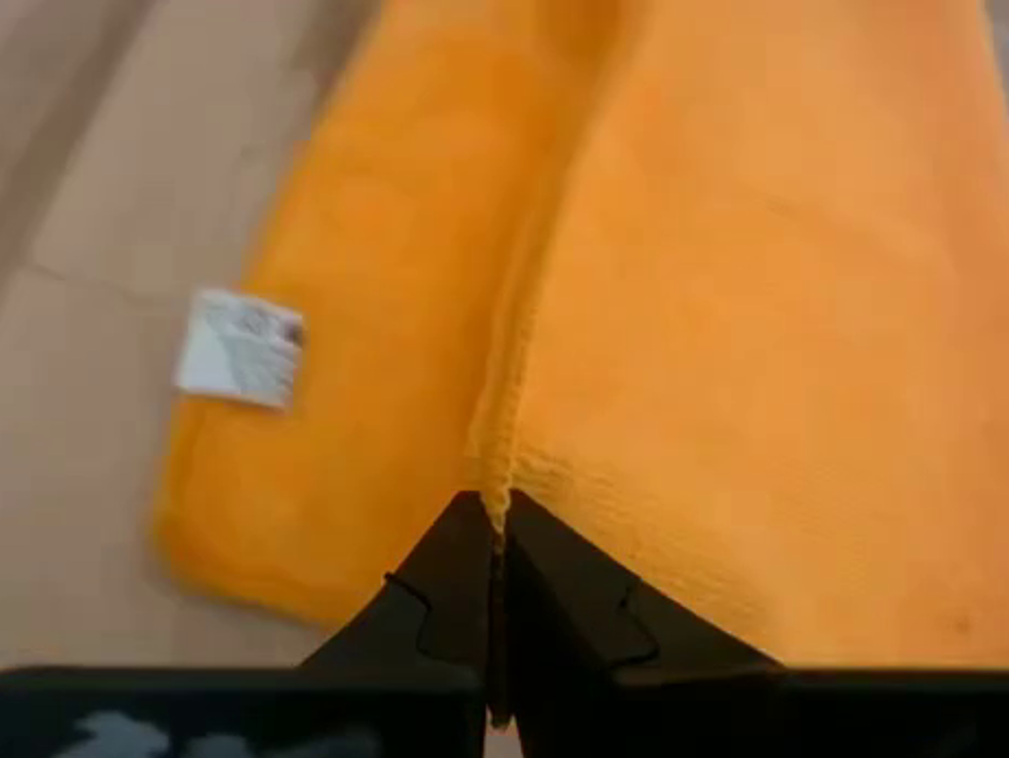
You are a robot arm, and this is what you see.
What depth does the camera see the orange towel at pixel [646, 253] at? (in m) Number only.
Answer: 0.172
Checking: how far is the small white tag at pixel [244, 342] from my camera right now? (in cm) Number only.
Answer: 13.8
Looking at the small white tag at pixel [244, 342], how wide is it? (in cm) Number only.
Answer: 2.1
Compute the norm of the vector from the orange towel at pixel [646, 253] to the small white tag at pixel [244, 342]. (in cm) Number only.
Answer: 9.9
